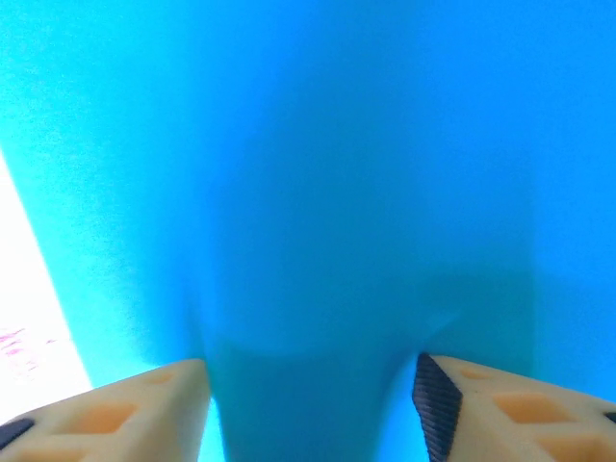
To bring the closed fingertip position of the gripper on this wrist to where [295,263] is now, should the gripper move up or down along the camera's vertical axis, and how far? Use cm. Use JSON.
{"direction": "up", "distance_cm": 2.8}

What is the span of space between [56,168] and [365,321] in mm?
79

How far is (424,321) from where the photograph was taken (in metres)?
0.09

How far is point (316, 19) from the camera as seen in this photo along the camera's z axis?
71 mm

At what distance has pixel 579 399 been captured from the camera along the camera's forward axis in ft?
0.22

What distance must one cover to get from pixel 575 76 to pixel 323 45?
0.05 m

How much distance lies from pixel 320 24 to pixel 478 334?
77mm

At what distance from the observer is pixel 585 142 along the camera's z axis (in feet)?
0.24

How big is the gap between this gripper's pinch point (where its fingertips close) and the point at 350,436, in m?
0.02

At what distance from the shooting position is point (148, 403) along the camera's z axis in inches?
2.67

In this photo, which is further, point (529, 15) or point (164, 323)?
point (164, 323)

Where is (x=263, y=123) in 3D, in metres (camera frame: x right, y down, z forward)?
(-0.010, -0.022, 0.078)

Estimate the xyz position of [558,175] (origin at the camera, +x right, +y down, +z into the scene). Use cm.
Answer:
(5.1, -1.1, 7.7)

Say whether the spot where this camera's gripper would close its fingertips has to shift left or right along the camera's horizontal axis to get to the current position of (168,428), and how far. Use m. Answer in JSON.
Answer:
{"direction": "left", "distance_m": 0.026}

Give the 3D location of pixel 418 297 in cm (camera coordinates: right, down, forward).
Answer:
(2.5, 1.6, 8.7)

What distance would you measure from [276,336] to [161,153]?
2.00 inches

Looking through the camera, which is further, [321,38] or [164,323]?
[164,323]

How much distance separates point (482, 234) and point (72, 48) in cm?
9.4

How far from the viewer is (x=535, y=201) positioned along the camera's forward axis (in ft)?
0.26

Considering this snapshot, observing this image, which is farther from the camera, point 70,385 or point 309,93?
point 70,385

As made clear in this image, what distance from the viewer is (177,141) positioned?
0.08 m

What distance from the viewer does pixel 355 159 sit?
79mm

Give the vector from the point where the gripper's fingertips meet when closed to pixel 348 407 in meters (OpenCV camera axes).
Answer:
(0.009, 0.011, 0.005)

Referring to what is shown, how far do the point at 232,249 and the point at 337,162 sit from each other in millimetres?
31

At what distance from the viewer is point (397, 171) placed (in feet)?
0.26
